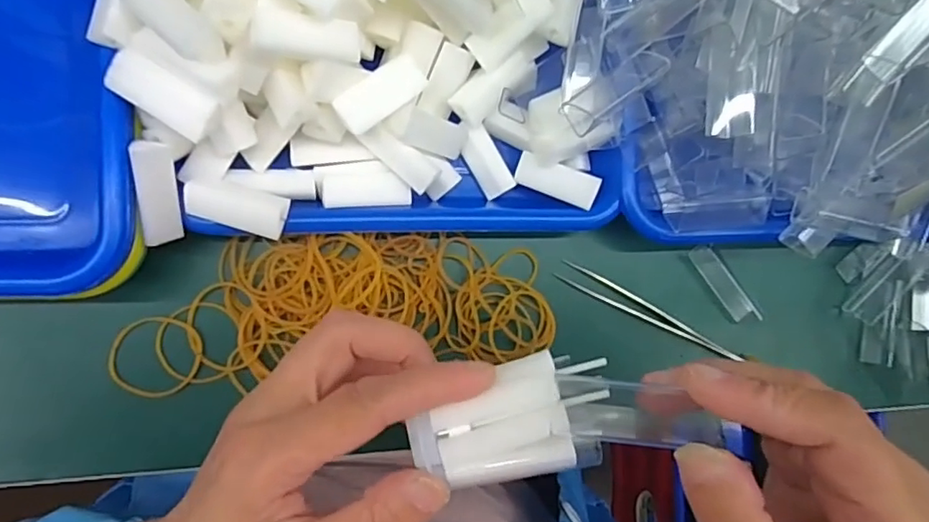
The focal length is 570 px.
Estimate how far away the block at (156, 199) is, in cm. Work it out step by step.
Endpoints: (148, 141), (166, 243)
Real size ≈ 4.8 cm
Size in pixels = √((166 - 148)² + (243 - 141)²) = 104 px
Distance from the camera = focal length · real size / size in pixels = 570 · 4.8 / 104 = 26.3 cm
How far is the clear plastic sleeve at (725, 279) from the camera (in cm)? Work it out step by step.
Endpoints: (695, 247), (746, 316)
Real size ≈ 5.2 cm
Size in pixels = √((746 - 695)² + (316 - 247)²) = 86 px
Distance from the camera = focal length · real size / size in pixels = 570 · 5.2 / 86 = 34.5 cm
